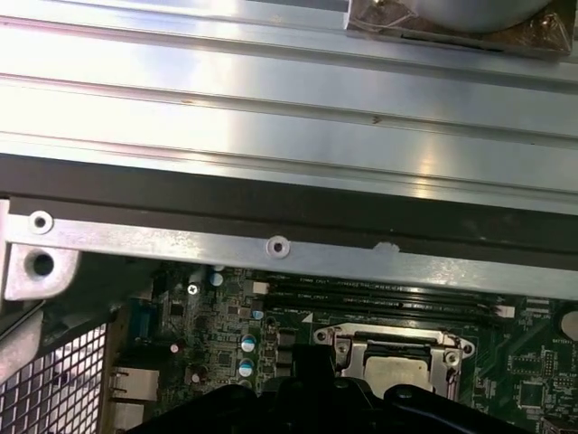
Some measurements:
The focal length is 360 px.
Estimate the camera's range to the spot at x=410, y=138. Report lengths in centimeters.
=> 25.7 centimeters
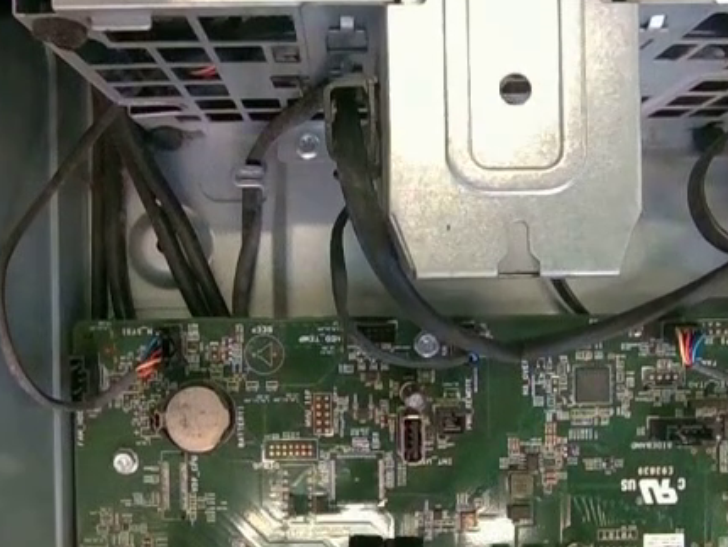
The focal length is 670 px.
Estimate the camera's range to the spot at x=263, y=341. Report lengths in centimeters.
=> 20.8 centimeters
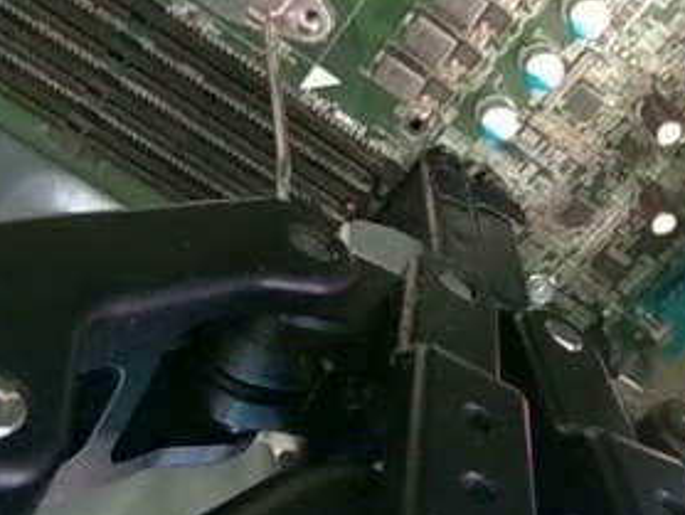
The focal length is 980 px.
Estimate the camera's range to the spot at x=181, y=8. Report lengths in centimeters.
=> 20.8 centimeters
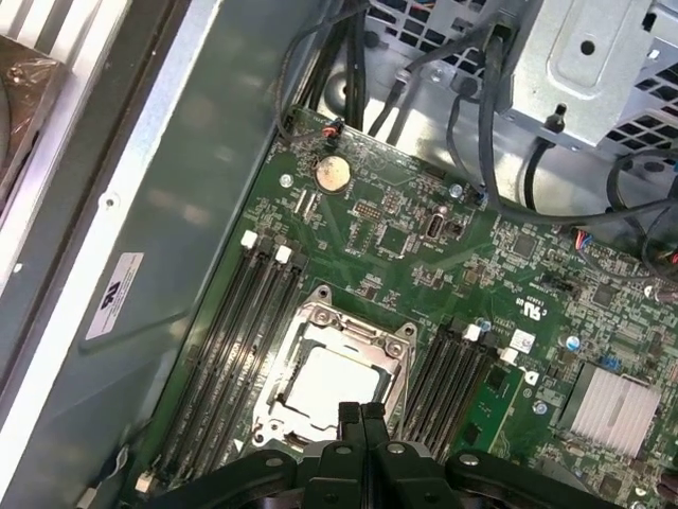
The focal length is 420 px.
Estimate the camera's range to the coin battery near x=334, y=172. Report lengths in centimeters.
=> 24.2 centimeters
